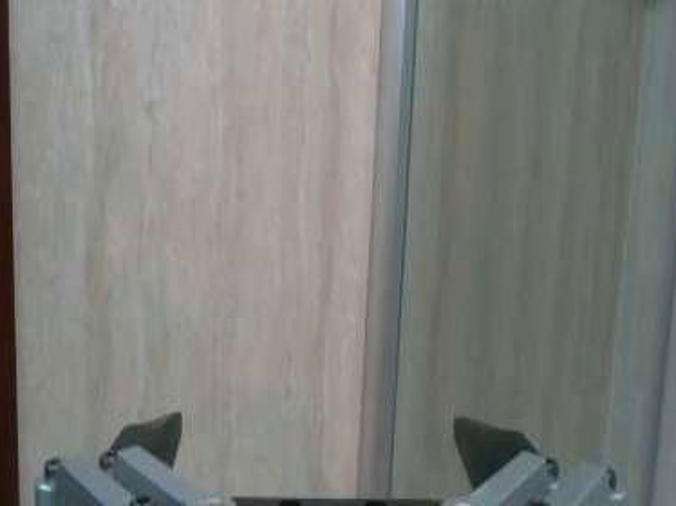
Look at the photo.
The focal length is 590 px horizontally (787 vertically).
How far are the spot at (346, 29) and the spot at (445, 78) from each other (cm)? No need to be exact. 14 cm
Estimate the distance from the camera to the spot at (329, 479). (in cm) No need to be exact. 86 cm
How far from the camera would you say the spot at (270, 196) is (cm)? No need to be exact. 74 cm
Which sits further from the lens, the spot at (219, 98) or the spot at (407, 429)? the spot at (407, 429)
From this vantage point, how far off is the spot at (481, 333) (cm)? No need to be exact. 76 cm
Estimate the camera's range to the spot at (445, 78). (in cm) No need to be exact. 79 cm
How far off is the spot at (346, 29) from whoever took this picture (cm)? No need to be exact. 79 cm
